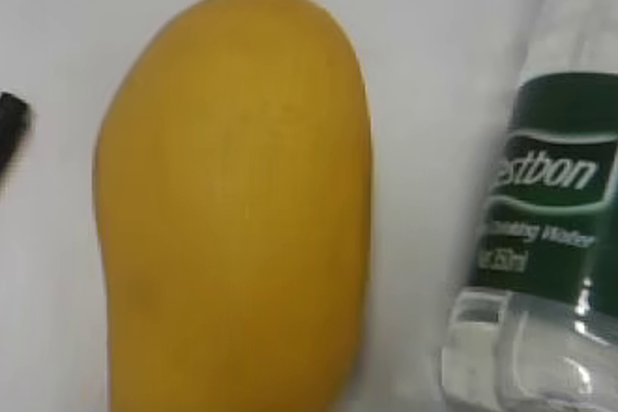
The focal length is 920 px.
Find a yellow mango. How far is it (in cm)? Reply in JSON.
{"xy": [233, 175], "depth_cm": 19.1}
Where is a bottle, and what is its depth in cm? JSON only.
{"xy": [577, 324], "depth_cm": 20.3}
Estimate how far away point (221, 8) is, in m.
0.205
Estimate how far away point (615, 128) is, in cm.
20.4
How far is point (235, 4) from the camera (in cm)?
20.5
